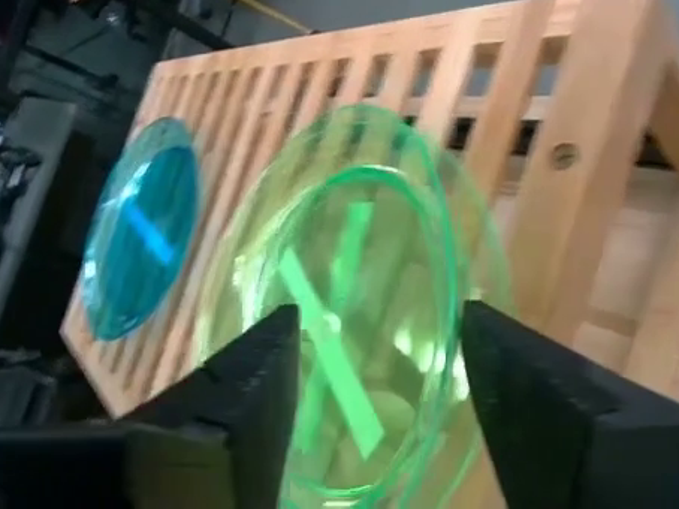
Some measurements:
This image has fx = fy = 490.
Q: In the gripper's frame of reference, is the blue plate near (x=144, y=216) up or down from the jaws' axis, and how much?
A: Down: 5.0 cm
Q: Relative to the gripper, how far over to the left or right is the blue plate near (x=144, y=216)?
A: Left: 14.9 cm
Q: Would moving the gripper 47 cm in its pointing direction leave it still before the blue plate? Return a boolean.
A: False
